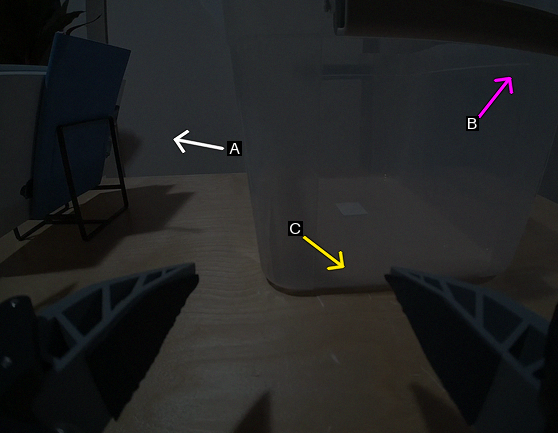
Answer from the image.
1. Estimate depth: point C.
About 22.5 centimeters.
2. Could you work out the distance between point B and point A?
About 159.7 centimeters.
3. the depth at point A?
About 154.3 centimeters.
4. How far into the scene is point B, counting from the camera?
About 15.4 centimeters.
